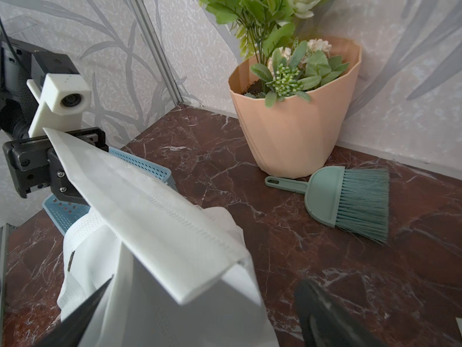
State whether the green brush appears left or right of the gripper. Tell me briefly. Right, no doubt.
How far forward, along the gripper's axis, is the green brush from the tips of the jaws (mm)? Tell me briefly. 219 mm from the fingertips.
